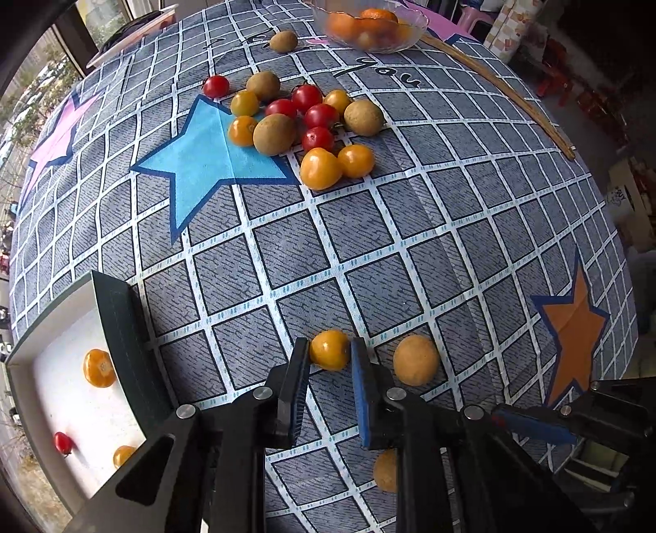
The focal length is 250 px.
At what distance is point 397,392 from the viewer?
77 mm

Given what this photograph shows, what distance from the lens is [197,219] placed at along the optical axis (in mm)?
139

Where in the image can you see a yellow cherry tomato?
[329,350]

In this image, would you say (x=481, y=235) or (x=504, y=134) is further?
(x=504, y=134)

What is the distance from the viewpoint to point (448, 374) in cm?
13.2

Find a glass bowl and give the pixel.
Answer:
(414, 35)

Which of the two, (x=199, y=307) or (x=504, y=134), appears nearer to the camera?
(x=199, y=307)

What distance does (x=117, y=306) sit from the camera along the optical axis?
0.350ft

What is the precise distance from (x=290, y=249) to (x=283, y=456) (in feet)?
0.394

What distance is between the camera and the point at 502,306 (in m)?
0.143

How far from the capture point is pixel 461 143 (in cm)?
16.5

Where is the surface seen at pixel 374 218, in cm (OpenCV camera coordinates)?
(2.6, -3.7, 14.7)

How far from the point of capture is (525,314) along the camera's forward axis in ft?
0.470

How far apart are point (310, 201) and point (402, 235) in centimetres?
5.8

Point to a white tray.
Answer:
(66, 328)

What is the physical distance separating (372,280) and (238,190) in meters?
0.099

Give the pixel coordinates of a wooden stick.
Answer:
(511, 91)

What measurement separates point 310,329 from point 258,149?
113mm

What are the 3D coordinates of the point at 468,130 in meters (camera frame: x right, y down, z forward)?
(0.121, -0.131, 0.170)

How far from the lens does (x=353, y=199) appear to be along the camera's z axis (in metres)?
0.148

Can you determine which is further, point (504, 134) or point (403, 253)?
point (504, 134)
